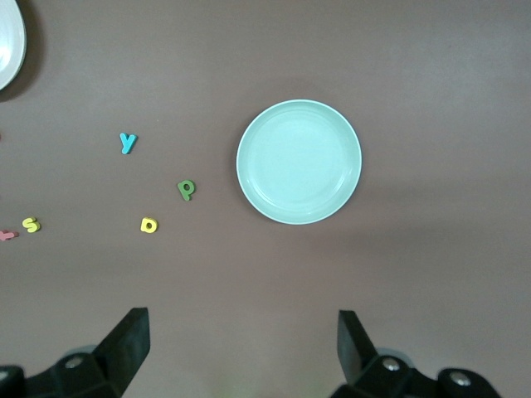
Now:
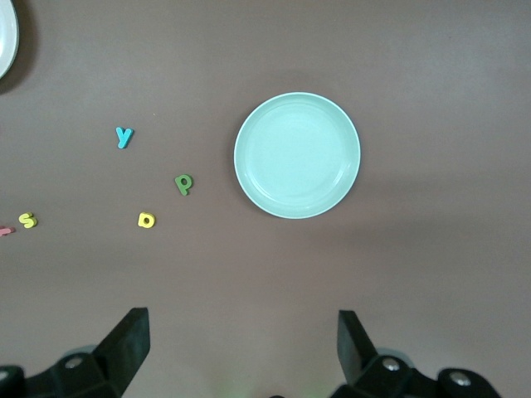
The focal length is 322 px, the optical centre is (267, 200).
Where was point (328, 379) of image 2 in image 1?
[329, 381]
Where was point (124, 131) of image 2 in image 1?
[127, 137]
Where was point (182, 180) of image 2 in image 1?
[185, 185]
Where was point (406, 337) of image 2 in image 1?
[407, 342]
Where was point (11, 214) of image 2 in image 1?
[14, 218]
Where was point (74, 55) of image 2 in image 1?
[79, 62]
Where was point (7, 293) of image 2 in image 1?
[9, 297]
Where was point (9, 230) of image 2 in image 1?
[12, 235]
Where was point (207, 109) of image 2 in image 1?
[210, 116]
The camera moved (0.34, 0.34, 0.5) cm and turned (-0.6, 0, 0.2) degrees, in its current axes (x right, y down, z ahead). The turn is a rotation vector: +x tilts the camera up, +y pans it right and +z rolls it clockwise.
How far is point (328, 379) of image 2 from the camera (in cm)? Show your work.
Match in image 1: (329, 381)
Lens distortion: small
Corrected for the turn = (329, 381) rotated by (0.6, 0, -0.2) degrees = (329, 376)
Parallax in y = 376 - 379 = -3 px, too small to triangulate
Estimated depth ≈ 64.6 cm
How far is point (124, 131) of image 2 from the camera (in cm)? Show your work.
Match in image 1: (127, 137)
Lens distortion: small
Corrected for the turn = (127, 137) rotated by (0.6, 0, -0.2) degrees = (126, 134)
Parallax in y = 134 - 131 = 3 px, too small to triangulate
Estimated depth ≈ 50.7 cm
